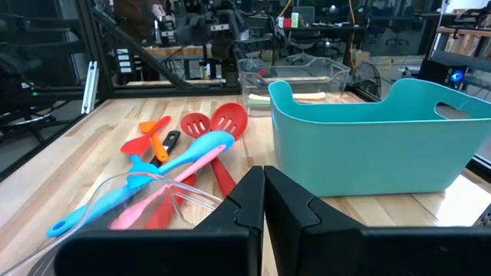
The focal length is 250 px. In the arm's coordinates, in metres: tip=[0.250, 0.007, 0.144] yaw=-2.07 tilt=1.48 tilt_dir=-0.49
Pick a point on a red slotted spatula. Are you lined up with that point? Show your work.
Red slotted spatula: at (136, 145)
Spot straight below the gripper: below the image
Error right in the image: about -0.206 m
Error up in the image: about 0.296 m
Image right, in the arm's axes = (cos(yaw), sin(yaw)) = (cos(-2.07), sin(-2.07)) = (-0.479, -0.878)
Image up, in the arm's axes = (-sin(yaw), cos(yaw)) = (0.878, -0.479)
Move = error right * image right + error up * image up = -0.206 * (-0.479, -0.878) + 0.296 * (0.878, -0.479) = (0.359, 0.039) m
New position = tip + move = (0.250, 0.007) + (0.359, 0.039) = (0.609, 0.046) m
Length of the move = sqrt(0.359^2 + 0.039^2) = 0.361 m
Lined up (within 0.02 m)? 0.361 >= 0.02, so no
